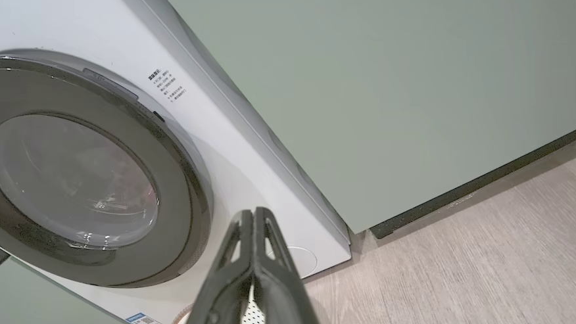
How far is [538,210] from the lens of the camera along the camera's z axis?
0.566 meters

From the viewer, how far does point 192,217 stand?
0.529 metres

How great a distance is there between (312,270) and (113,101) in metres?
0.509

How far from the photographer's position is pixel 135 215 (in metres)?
0.589

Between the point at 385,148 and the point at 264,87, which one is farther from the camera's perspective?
the point at 385,148

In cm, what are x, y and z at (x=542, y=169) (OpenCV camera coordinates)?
(45.5, 1.4, 61.5)

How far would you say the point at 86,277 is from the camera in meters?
0.624

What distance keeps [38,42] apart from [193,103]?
22.2 cm

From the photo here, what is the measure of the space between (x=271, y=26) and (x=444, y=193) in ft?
1.372

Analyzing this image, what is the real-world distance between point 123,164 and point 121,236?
0.606 feet

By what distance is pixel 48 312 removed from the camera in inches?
29.98

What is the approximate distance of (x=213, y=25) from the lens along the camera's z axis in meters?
0.396

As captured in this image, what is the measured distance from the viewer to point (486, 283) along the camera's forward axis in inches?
20.75

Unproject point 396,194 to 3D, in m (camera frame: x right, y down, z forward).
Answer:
(0.187, 0.057, 0.580)

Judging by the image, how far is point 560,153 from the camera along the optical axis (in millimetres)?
618

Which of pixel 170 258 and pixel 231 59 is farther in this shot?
pixel 170 258

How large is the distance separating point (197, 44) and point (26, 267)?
2.139 ft

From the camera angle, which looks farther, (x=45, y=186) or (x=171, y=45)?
(x=45, y=186)

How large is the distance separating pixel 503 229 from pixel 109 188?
0.700m

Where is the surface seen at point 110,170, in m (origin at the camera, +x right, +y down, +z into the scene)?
(-0.315, 0.016, 0.534)

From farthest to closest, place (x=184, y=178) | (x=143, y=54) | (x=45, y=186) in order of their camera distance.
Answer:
(x=45, y=186), (x=184, y=178), (x=143, y=54)

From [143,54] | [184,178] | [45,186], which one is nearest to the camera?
[143,54]

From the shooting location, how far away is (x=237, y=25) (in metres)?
0.401
